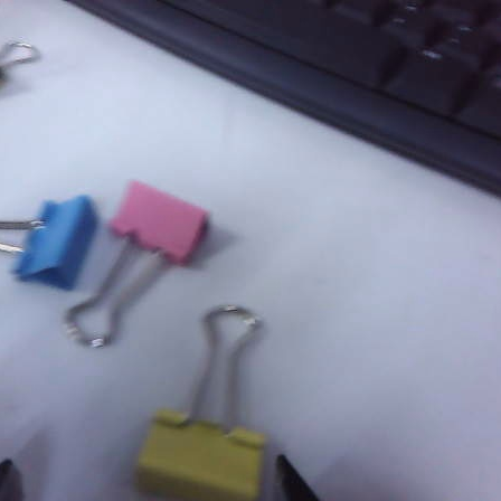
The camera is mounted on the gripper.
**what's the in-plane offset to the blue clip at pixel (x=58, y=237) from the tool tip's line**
left by 1.2 inches; up by 0.6 inches

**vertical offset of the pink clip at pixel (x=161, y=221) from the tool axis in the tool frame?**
up by 0.7 inches

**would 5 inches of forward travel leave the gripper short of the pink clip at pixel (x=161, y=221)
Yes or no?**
no

